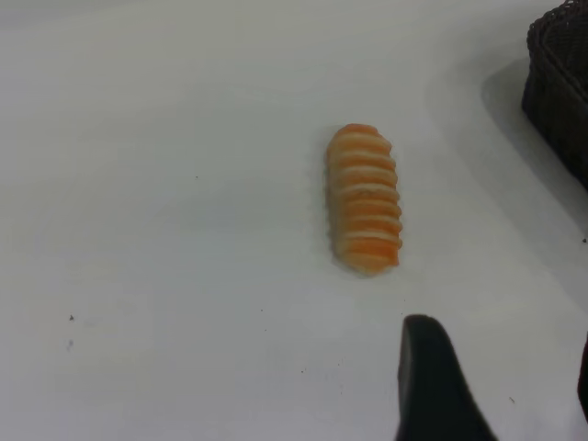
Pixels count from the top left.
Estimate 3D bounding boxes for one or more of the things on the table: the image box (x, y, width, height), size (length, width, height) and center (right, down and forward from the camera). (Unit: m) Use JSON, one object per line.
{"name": "orange ridged bread", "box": [326, 124, 76, 151], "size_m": [0.144, 0.060, 0.044], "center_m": [0.061, -0.019, 0.517]}

